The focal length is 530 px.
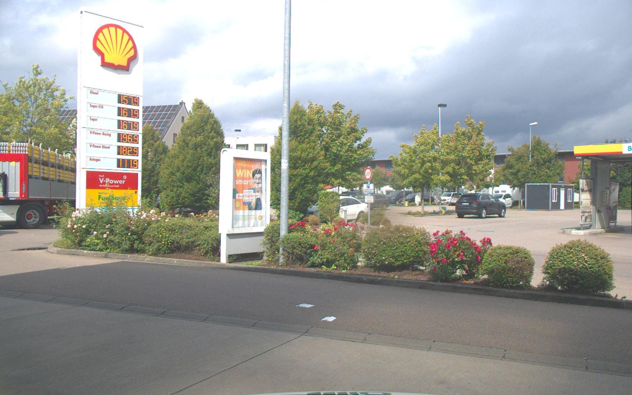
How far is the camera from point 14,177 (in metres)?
22.7

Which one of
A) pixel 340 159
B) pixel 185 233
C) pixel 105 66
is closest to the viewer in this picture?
pixel 185 233

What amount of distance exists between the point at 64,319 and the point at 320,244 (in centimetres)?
587

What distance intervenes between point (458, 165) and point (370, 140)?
11697mm

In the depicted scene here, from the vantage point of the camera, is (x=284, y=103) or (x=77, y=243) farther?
(x=77, y=243)

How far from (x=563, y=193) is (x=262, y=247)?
45.1 meters

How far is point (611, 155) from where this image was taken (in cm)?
2550

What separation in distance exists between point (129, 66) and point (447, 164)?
29000mm

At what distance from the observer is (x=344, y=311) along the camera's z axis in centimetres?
735

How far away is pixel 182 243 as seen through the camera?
13446 mm

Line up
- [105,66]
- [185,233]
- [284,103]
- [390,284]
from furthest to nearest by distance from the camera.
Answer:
[105,66]
[185,233]
[284,103]
[390,284]

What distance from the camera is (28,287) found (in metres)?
9.33

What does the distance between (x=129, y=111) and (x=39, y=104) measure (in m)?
50.7

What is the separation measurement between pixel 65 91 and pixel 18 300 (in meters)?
58.9

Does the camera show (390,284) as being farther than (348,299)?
Yes

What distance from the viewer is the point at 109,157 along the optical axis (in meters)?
17.2

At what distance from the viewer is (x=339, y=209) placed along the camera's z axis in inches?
1045

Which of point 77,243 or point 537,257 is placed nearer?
point 537,257

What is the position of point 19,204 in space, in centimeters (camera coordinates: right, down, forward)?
(-1361, 44, 2398)

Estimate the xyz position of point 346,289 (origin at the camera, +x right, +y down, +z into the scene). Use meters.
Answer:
(0.43, 1.55, 9.13)

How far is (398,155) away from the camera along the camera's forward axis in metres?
39.1

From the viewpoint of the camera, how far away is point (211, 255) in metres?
13.6

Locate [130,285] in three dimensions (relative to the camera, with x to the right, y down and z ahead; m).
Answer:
(-3.42, 1.55, 9.53)
